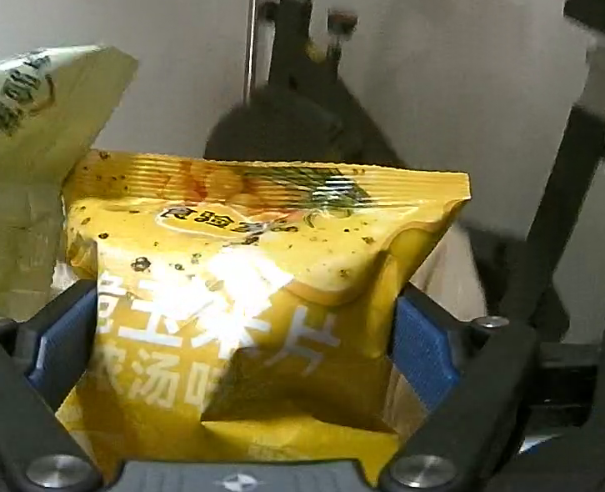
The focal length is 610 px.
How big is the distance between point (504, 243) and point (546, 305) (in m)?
0.123

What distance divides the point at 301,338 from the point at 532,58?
105.4 cm

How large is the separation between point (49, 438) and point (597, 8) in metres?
0.779

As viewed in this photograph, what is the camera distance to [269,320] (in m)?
0.115

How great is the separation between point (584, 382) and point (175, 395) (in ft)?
0.236

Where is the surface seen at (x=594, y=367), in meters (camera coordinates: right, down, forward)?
(0.044, 0.020, 0.086)

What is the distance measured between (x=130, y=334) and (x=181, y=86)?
1.354 metres

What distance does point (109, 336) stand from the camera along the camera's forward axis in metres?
0.117

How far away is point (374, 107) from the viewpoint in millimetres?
1288

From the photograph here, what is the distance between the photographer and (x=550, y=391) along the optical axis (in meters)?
0.091

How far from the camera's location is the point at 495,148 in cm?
113.2

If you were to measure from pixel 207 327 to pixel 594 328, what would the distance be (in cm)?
115.6

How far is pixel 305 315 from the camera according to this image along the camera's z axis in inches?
4.58

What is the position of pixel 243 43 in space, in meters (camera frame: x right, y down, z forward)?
(-0.140, -0.489, 1.454)

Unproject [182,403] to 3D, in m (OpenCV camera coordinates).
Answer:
(-0.022, 0.030, 0.114)

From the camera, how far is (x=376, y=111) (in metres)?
1.290

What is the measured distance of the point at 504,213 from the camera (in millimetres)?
1162

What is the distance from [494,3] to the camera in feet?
3.402
